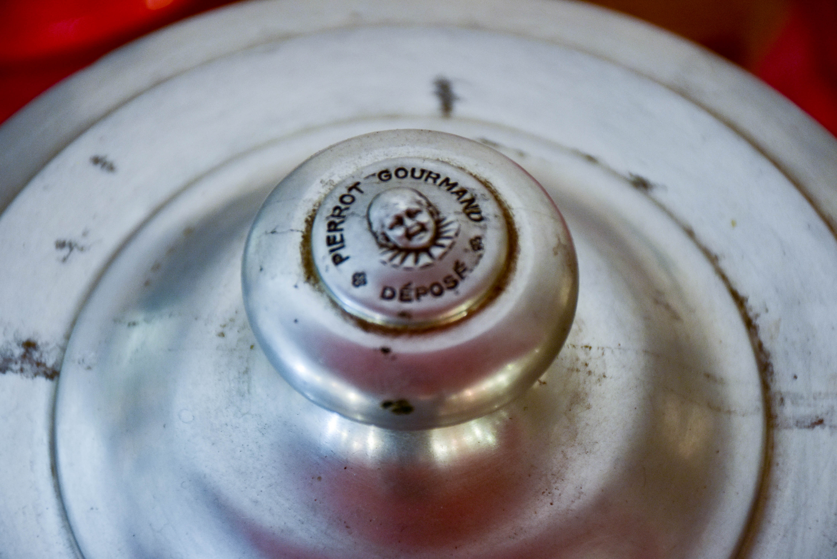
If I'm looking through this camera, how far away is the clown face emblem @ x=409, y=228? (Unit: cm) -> 11.3 cm.
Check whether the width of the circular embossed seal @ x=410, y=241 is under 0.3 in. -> No.
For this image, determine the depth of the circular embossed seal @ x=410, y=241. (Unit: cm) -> 11.2 cm.
